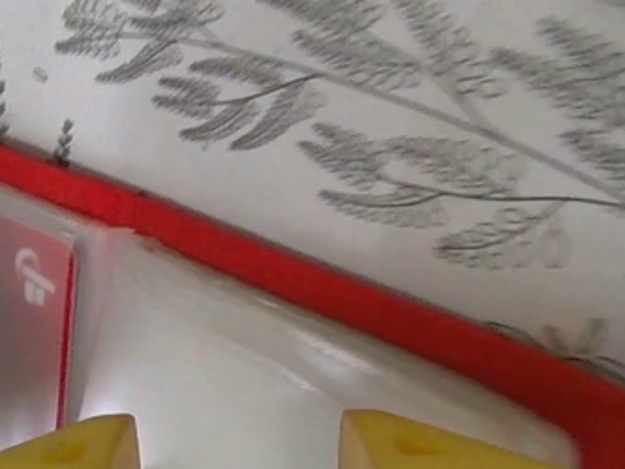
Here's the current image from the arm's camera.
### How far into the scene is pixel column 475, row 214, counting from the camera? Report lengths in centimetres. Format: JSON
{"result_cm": 10.1}

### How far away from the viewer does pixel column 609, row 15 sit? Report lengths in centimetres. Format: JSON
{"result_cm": 8.7}

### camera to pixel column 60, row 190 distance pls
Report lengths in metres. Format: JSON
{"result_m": 0.126}

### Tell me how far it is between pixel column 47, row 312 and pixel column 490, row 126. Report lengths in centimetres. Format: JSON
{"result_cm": 8.2}

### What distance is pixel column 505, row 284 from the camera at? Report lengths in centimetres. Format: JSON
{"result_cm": 10.2}

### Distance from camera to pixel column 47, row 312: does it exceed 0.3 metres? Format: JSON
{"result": false}

